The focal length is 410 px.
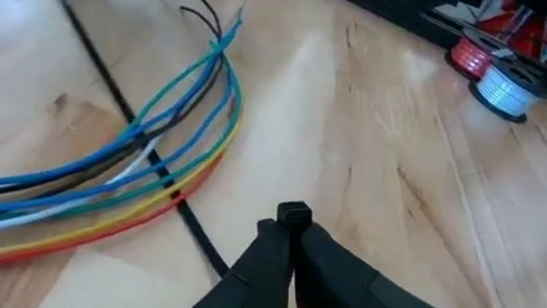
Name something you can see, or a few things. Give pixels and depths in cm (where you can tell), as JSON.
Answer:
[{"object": "small black nub", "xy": [291, 210]}, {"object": "thin black ziptie", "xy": [120, 97], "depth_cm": 21.1}]

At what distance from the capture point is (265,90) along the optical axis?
27.6 cm

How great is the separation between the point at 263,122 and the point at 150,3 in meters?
0.137

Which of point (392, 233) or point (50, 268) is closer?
point (50, 268)

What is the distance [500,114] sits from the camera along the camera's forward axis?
1.408 ft

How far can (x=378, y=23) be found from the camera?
0.497 metres

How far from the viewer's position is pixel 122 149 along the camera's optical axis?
18.3 cm

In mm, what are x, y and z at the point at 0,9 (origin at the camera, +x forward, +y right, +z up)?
(224, -155, 82)

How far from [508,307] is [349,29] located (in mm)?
313

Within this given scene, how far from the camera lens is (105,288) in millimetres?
136

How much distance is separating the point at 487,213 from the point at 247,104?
0.177 metres

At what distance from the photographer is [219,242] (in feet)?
0.558

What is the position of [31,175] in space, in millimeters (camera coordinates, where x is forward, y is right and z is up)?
(151, -93, -8)

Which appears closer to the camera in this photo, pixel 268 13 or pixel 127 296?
pixel 127 296

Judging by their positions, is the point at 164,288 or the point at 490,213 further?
the point at 490,213

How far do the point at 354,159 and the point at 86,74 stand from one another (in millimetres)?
165

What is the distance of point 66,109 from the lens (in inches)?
7.43

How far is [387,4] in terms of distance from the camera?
1.674 ft
